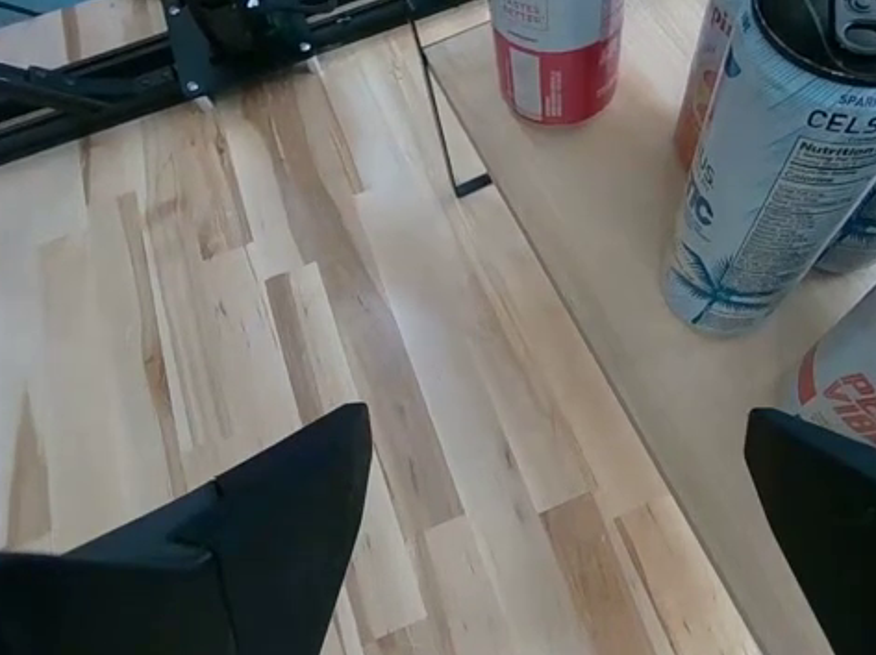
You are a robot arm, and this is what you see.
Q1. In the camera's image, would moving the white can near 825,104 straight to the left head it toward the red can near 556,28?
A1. Yes

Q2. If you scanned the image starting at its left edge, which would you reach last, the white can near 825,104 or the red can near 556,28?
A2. The white can

